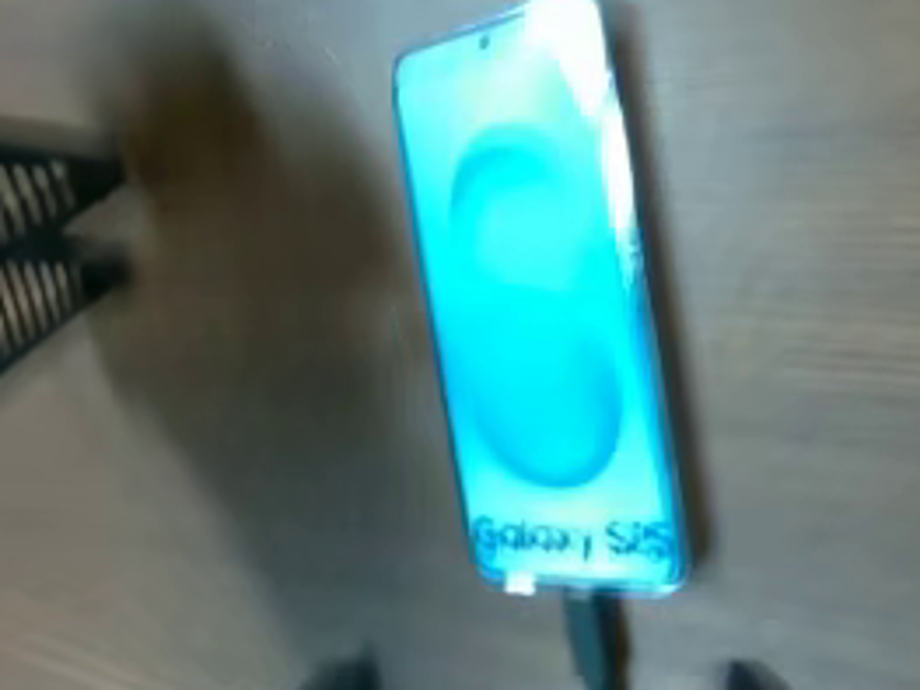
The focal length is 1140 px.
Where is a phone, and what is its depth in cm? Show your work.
Location: (508, 106)
Edge pixels: (491, 17), (592, 587)
Apparent span = √((592 − 491)² + (587 − 17)²) = 579 px
Actual span ≈ 15.0 cm
Depth = focal length × actual span / apparent span = 1140 × 15.0 / 579 = 29.5 cm
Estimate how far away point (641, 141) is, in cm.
28.3
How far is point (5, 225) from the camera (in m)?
0.30
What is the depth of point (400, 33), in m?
0.32
